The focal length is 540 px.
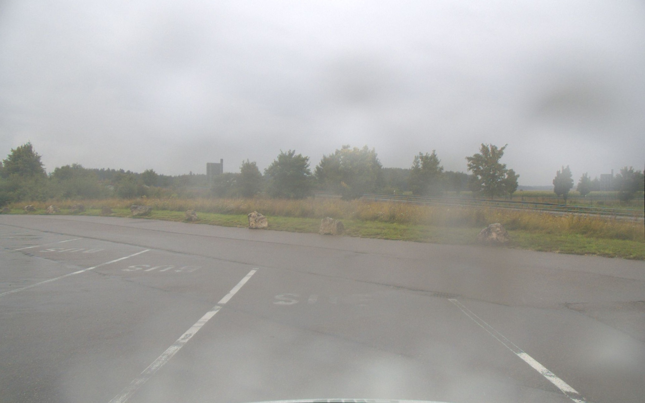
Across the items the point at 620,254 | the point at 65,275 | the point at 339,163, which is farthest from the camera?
the point at 339,163

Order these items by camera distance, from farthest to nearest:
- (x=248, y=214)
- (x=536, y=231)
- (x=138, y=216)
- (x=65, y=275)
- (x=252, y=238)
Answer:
(x=138, y=216), (x=248, y=214), (x=252, y=238), (x=536, y=231), (x=65, y=275)

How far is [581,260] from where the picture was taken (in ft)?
40.6

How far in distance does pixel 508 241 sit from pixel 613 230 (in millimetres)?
3138

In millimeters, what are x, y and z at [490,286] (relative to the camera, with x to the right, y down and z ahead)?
(2839, 1477, 9480)

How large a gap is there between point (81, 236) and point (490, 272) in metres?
15.4

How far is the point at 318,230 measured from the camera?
20648mm

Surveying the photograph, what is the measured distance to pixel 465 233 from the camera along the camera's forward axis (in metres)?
17.4

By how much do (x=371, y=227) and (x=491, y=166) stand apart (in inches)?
1889

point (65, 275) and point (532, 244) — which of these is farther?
point (532, 244)

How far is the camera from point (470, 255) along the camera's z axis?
1343cm

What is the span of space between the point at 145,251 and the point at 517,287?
10136 millimetres

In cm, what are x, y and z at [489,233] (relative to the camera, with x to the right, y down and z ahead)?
(467, 98, 1567)

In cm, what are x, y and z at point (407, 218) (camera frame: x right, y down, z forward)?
(311, 77, 2123)

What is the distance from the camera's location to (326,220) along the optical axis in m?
20.0

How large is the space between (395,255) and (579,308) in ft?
20.8

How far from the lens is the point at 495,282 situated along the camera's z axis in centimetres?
994

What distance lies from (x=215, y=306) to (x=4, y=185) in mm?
77954

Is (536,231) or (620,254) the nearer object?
(620,254)

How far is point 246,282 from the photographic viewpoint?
9890mm

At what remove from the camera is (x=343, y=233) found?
1987cm

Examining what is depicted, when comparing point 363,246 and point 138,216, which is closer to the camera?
point 363,246

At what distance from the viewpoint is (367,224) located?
69.7ft
